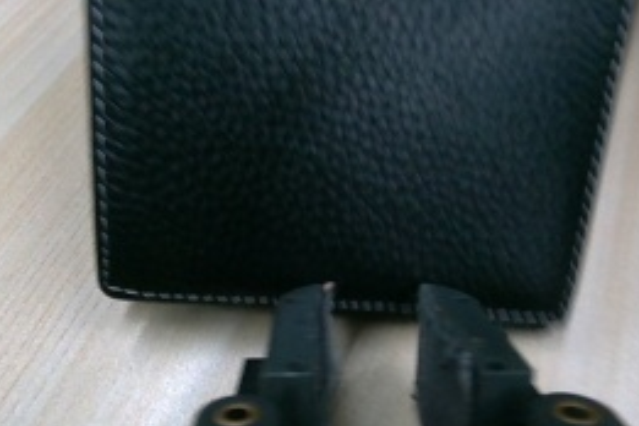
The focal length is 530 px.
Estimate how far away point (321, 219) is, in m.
0.09
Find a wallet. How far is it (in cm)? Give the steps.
Pixel: (346, 140)
Endpoints: (94, 161), (598, 161)
Size in pixels = 598 - 94 = 504 px
True size ≈ 8.6 cm
Distance from the camera = focal length * true size / size in pixels = 530 * 8.6 / 504 = 9.0 cm
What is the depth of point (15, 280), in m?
0.12
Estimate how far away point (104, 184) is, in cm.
9.0
